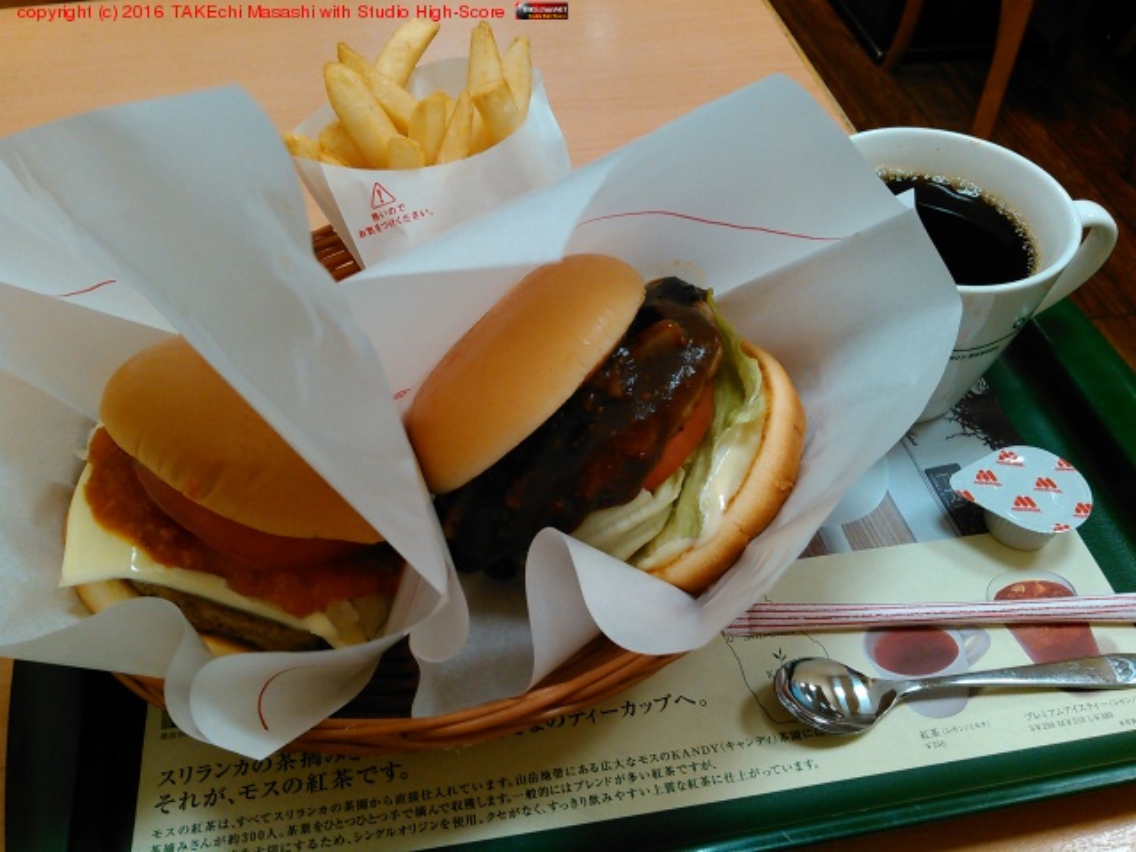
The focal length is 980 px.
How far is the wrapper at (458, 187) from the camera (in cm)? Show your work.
Edges: (311, 197), (544, 88)
True span ≈ 9.5 cm
Span in pixels = sqrt((544 - 311)^2 + (197 - 88)^2) = 257 px
Depth = focal length * true span / span in pixels = 980 * 9.5 / 257 = 36.2 cm
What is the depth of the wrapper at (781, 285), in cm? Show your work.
Edges: (789, 80), (415, 712)
True span ≈ 22.4 cm
Span in pixels = sqrt((789 - 415)^2 + (712 - 80)^2) = 734 px
Depth = focal length * true span / span in pixels = 980 * 22.4 / 734 = 29.9 cm
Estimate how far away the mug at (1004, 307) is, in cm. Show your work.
Edges: (923, 127), (923, 422)
True span ≈ 10.7 cm
Span in pixels = 422 - 127 = 295 px
Depth = focal length * true span / span in pixels = 980 * 10.7 / 295 = 35.5 cm
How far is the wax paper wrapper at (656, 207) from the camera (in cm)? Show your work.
Edges: (797, 85), (415, 711)
True span ≈ 22.4 cm
Span in pixels = sqrt((797 - 415)^2 + (711 - 85)^2) = 733 px
Depth = focal length * true span / span in pixels = 980 * 22.4 / 733 = 29.9 cm
